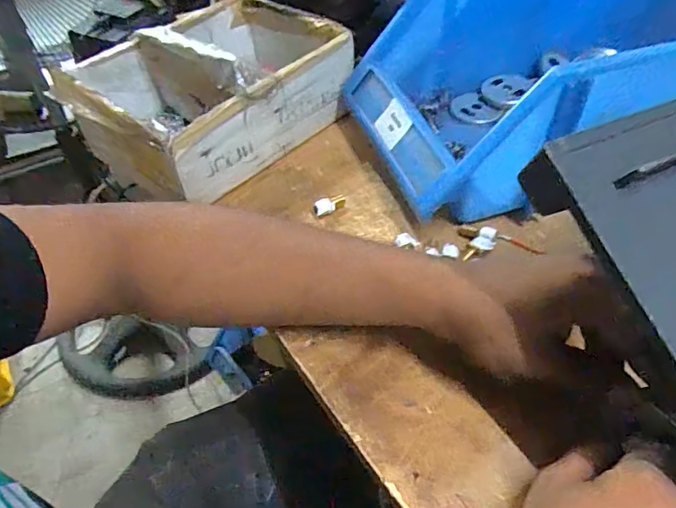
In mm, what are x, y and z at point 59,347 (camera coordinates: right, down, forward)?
(-697, 237, 1299)

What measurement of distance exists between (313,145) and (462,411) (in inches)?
11.33

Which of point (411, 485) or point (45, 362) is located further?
point (45, 362)

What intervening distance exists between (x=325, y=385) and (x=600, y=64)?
266 mm

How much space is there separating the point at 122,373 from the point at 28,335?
103.2 centimetres

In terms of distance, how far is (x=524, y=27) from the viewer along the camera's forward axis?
1.630ft

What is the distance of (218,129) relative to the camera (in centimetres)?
40.2

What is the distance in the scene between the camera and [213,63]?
0.429 meters

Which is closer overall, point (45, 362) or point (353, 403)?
point (353, 403)

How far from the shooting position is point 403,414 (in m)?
0.304

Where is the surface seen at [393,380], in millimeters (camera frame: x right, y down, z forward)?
(36, 81, 320)

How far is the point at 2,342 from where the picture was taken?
0.984ft

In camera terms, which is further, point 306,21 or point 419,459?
point 306,21

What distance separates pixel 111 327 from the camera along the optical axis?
4.250 ft

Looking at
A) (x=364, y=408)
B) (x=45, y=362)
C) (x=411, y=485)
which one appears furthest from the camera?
(x=45, y=362)

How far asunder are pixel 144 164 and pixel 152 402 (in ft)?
3.034

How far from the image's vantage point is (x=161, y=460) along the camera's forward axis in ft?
1.587

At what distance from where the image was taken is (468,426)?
0.298 metres

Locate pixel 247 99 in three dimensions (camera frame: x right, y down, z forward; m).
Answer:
(-0.070, -0.119, 0.413)

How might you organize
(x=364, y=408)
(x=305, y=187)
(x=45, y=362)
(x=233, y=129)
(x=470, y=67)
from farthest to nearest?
(x=45, y=362)
(x=470, y=67)
(x=305, y=187)
(x=233, y=129)
(x=364, y=408)

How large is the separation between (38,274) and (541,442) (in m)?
0.309

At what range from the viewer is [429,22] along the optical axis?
1.544 feet

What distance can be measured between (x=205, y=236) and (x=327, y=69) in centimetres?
22.2
